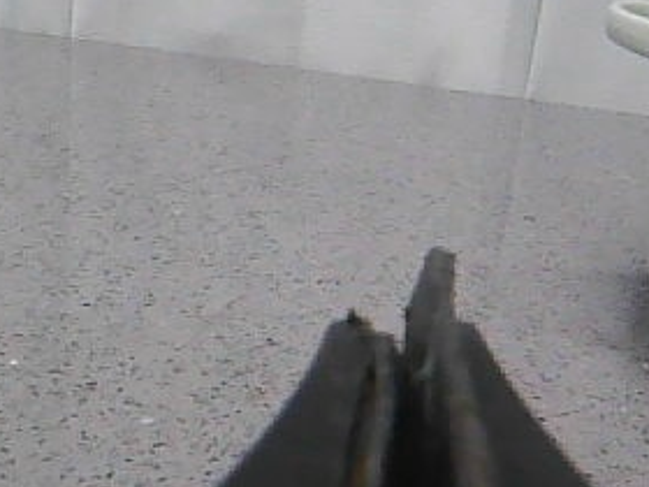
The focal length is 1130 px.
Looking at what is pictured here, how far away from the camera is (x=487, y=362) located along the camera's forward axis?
0.105 metres

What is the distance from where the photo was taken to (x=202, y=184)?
0.538 m

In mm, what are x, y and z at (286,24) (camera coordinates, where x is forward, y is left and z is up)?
(780, 27, 151)

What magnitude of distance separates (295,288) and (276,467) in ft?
1.143

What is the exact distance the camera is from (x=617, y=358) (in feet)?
1.322

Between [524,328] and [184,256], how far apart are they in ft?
0.447

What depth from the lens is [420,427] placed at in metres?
0.105

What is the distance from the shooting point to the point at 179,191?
524mm

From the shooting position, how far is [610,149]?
671 millimetres

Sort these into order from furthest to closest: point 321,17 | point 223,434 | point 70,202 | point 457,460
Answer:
point 321,17, point 70,202, point 223,434, point 457,460

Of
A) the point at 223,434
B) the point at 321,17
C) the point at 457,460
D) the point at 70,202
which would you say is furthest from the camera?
the point at 321,17

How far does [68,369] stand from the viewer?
36.1cm

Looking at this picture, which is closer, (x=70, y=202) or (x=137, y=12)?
(x=70, y=202)

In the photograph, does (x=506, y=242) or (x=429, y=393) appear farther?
(x=506, y=242)

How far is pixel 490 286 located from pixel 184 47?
15.93 inches

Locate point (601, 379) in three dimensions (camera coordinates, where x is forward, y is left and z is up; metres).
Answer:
(0.386, -0.094, -0.046)

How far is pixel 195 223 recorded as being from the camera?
488mm

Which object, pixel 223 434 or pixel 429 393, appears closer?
pixel 429 393

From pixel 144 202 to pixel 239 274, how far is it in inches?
3.33

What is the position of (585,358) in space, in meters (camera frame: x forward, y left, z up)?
(0.400, -0.092, -0.041)

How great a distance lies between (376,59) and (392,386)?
2.266 feet

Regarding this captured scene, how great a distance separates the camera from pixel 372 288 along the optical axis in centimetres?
44.0

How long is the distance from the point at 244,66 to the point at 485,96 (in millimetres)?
168
